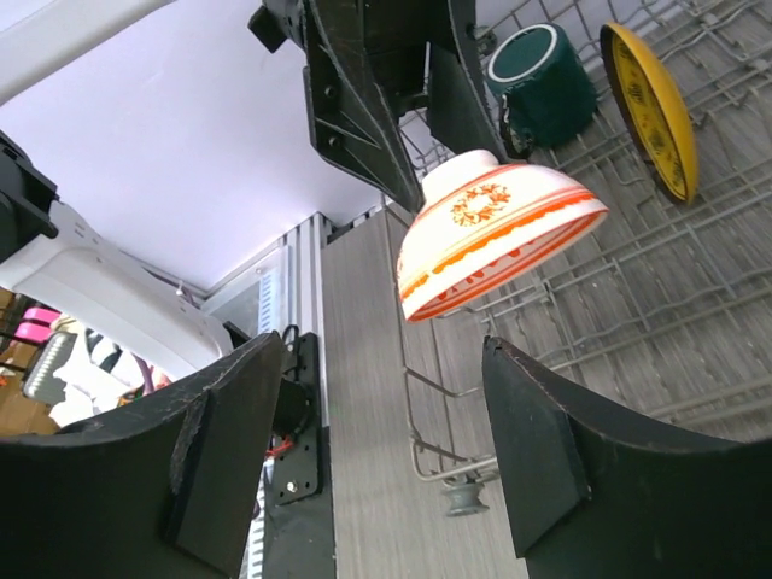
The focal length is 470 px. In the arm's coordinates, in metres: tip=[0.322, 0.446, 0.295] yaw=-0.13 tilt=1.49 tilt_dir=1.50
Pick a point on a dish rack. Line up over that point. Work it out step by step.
Dish rack: at (649, 314)
Spot straight below the gripper: (607, 490)
Offset right in the picture ≈ 0.063 m
Offset up in the picture ≈ 0.119 m
Picture right, in the arm's axes = (cos(yaw), sin(yaw)) = (cos(-0.13), sin(-0.13)) = (0.992, -0.130)
Picture up, in the arm's axes = (-sin(yaw), cos(yaw)) = (0.130, 0.992)
Move = offset right · picture right + offset up · picture up = 0.063 · (0.992, -0.130) + 0.119 · (0.130, 0.992) = (0.078, 0.110) m
New position = tip + move = (0.322, 0.446) + (0.078, 0.110) = (0.400, 0.556) m
Length of the move = √(0.078² + 0.110²) = 0.135 m
Already lined up (within 0.02 m)? 0.135 ≥ 0.02, so no
